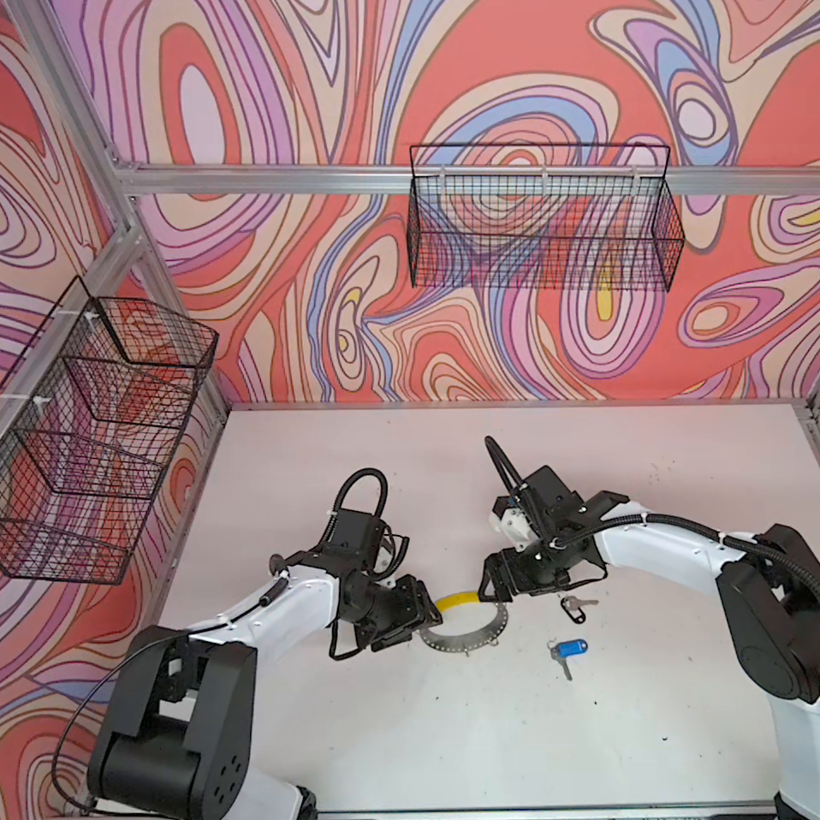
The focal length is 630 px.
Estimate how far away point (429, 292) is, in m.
1.101
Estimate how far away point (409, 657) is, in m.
0.914
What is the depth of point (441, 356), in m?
1.204
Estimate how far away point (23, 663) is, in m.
0.749
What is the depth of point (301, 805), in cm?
65.3
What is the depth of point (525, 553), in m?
0.851
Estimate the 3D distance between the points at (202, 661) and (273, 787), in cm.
19.7
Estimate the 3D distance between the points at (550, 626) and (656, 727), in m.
0.201
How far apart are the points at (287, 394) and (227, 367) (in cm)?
12.1
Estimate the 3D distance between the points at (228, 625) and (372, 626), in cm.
28.8
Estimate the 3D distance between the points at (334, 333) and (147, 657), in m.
0.799
